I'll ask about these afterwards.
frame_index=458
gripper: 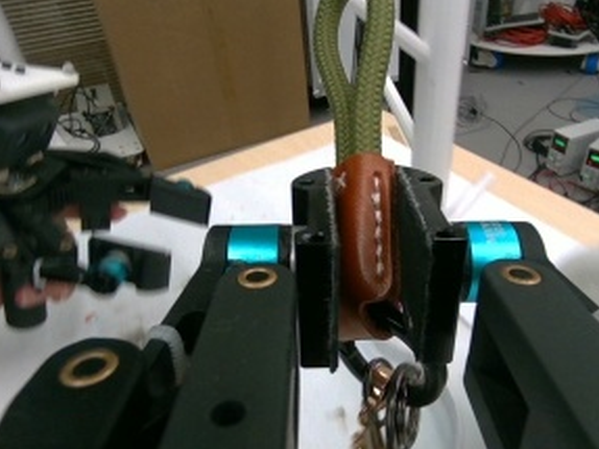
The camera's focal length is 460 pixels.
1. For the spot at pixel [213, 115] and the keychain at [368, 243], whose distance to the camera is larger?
The spot at pixel [213, 115] is deeper.
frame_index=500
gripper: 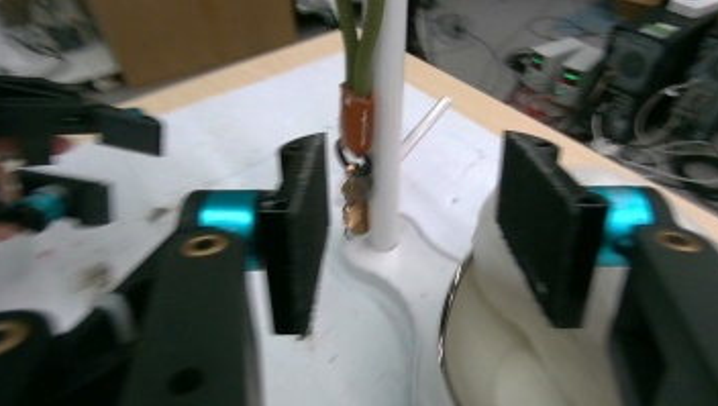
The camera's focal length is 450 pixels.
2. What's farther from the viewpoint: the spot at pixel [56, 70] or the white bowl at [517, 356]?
The spot at pixel [56, 70] is deeper.
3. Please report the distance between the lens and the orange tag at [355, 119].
It's about 0.227 m away.
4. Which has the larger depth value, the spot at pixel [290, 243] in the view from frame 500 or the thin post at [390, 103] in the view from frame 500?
The thin post at [390, 103] in the view from frame 500 is farther.
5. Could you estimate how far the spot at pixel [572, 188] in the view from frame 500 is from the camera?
It's about 0.075 m away.
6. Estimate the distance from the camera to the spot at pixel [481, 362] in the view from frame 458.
The spot at pixel [481, 362] in the view from frame 458 sits about 0.078 m away.
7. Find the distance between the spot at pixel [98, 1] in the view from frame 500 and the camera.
It's roughly 1.523 m from the lens.
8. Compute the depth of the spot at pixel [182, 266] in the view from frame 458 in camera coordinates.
Close to 0.394 m.
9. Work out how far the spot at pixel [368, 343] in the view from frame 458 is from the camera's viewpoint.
Its depth is about 0.302 m.
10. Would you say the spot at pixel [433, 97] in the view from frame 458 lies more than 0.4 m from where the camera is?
no
